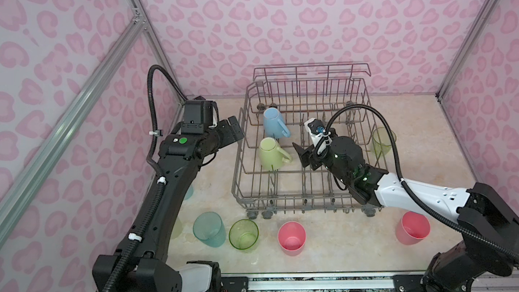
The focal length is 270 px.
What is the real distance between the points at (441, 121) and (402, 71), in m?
0.264
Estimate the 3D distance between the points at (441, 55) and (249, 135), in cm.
84.5
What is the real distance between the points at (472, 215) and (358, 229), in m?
0.466
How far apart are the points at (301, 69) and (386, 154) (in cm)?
48.9
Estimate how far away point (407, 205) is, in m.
0.560
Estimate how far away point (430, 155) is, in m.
1.040
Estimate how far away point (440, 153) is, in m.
1.039
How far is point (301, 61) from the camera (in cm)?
112.2
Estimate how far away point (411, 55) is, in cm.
111.1
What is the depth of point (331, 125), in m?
0.666
